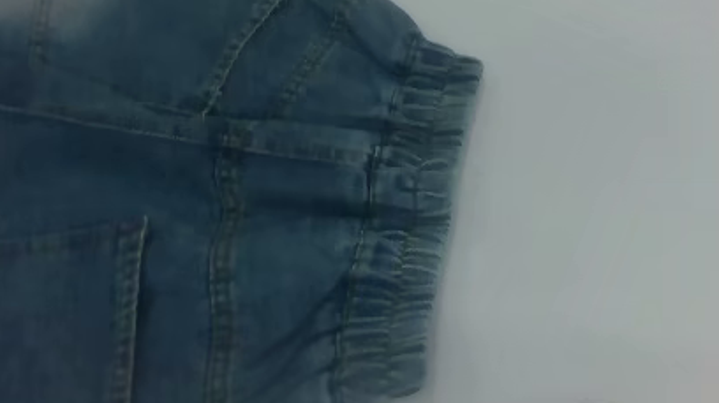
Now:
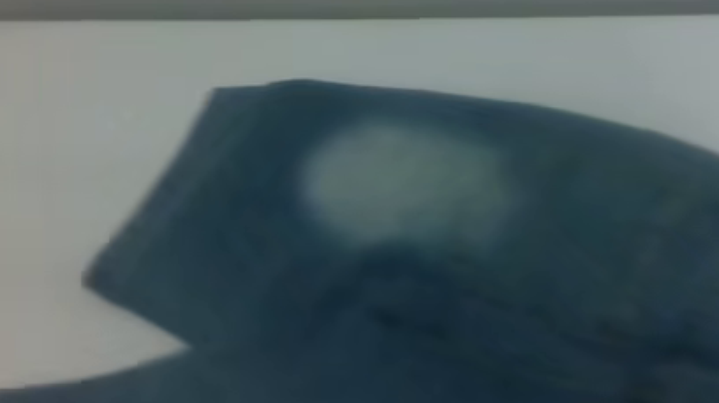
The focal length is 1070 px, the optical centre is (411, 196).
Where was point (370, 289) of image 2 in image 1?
out of view
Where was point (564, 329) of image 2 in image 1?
[147, 97]
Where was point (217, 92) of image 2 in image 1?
out of view
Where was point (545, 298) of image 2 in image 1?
[129, 72]
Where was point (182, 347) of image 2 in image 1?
out of view
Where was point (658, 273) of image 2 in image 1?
[244, 53]
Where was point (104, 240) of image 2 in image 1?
out of view
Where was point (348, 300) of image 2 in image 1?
out of view
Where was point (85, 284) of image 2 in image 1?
out of view
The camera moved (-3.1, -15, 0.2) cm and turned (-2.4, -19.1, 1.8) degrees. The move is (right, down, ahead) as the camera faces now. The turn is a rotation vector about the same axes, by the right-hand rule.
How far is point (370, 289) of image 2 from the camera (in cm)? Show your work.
Same point in image 1: out of view, so can't triangulate
Depth ≈ 64.7 cm
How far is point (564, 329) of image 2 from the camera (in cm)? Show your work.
Same point in image 1: (147, 97)
Lens distortion: small
Corrected for the turn = (147, 97) rotated by (2.4, 19.1, -1.8) degrees = (505, 57)
Disparity in y = 57 - 329 = -272 px
Pixels from centre = 57 - 196 = -139 px
Depth = (focal length * move down - pixels from centre * move ahead) / disparity = (1070 * (-15) - (-139) * 0.2) / (-272) = (-16050 - (-27.8)) / (-272) = -16022.2 / (-272) = 58.9 cm
